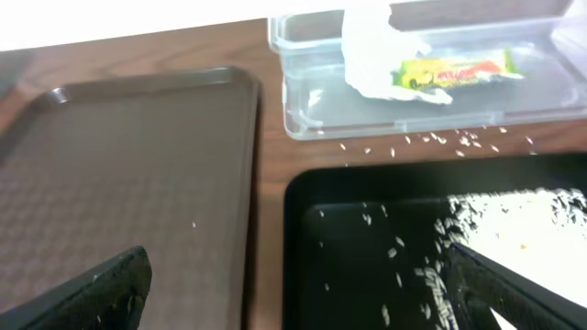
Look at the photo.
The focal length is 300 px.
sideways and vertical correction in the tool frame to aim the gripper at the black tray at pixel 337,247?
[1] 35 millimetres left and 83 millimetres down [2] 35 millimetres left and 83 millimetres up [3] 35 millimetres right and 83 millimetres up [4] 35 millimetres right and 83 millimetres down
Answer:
4
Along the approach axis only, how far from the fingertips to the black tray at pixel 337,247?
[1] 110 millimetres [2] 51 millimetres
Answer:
1
